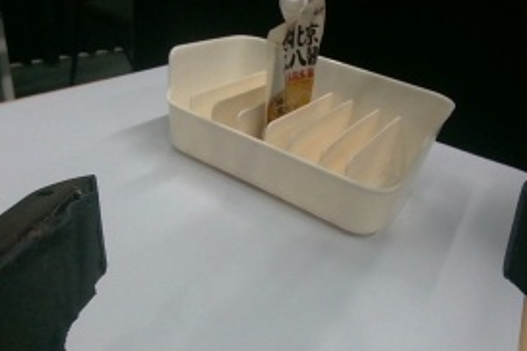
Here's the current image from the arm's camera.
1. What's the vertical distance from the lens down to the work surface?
19.9 cm
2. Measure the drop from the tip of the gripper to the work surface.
13.5 cm
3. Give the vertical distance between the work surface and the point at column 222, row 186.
0.0 cm
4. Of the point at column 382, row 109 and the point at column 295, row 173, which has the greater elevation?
The point at column 382, row 109
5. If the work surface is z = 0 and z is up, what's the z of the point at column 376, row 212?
2.9 cm
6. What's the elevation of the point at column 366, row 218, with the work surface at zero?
2.2 cm
